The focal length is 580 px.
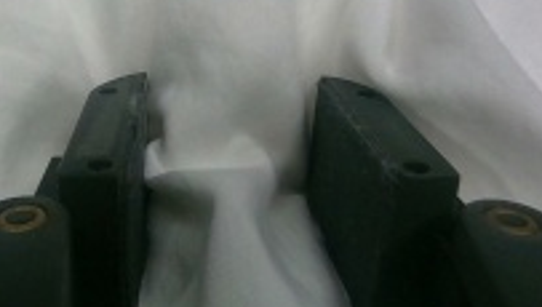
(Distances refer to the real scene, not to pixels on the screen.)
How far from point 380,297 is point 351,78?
0.05m

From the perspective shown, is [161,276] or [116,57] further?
[116,57]

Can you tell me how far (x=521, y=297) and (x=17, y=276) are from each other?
5.3 centimetres

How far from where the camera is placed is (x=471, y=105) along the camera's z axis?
0.382ft

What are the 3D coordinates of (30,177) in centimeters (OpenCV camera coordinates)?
(-5.3, 0.5, 12.1)

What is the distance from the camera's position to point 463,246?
75mm

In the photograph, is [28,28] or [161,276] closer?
[161,276]

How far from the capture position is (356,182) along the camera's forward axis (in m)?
0.09

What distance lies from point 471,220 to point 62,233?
0.05 meters

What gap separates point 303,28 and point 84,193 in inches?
2.53

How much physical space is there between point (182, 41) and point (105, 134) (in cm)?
4.0

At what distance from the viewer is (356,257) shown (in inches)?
3.54

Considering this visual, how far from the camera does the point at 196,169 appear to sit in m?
0.11

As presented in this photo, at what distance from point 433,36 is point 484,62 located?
0.01 meters

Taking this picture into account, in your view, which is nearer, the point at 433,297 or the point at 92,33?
the point at 433,297

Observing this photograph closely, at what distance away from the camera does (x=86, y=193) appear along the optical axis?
75 mm

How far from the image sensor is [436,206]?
79 mm

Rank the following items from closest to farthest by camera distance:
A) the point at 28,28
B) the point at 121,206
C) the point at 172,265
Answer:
the point at 121,206 → the point at 172,265 → the point at 28,28

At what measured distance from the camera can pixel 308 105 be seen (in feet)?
0.38

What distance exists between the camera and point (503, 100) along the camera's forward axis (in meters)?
0.12

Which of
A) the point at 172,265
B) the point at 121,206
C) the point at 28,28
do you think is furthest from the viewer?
the point at 28,28

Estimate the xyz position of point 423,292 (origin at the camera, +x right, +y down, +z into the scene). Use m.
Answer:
(0.020, 0.019, 0.085)

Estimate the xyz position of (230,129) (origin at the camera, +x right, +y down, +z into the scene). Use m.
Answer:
(-0.008, -0.005, 0.113)
